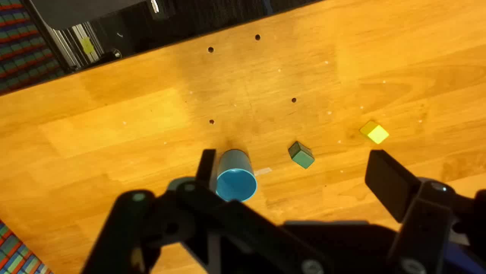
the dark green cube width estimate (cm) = 3.9
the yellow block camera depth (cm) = 53.6
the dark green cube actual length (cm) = 5.5
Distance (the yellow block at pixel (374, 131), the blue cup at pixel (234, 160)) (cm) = 27.4
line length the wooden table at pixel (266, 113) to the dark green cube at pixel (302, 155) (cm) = 10.6
